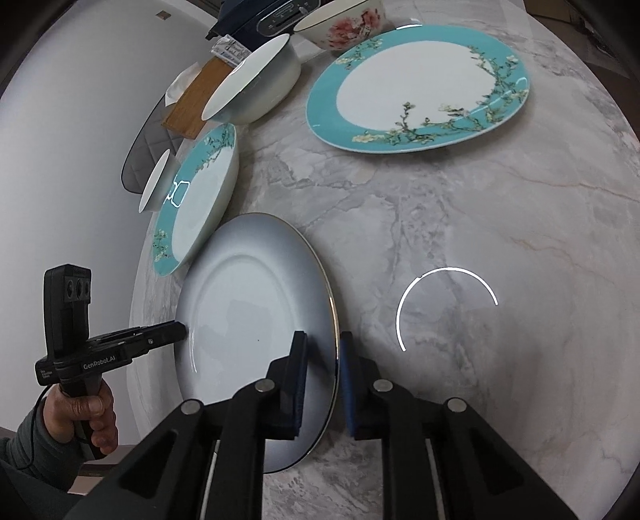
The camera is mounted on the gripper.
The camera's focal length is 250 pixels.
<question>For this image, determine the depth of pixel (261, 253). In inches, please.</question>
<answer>approximately 6.6 inches</answer>
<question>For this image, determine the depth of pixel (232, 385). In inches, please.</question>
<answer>approximately 6.6 inches</answer>
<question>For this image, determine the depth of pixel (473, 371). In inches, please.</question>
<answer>approximately 3.5 inches</answer>
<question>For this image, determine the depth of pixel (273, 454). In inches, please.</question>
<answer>approximately 5.1 inches</answer>
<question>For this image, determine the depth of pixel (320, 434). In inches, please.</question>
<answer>approximately 4.5 inches</answer>
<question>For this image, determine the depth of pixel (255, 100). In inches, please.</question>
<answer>approximately 8.0 inches</answer>
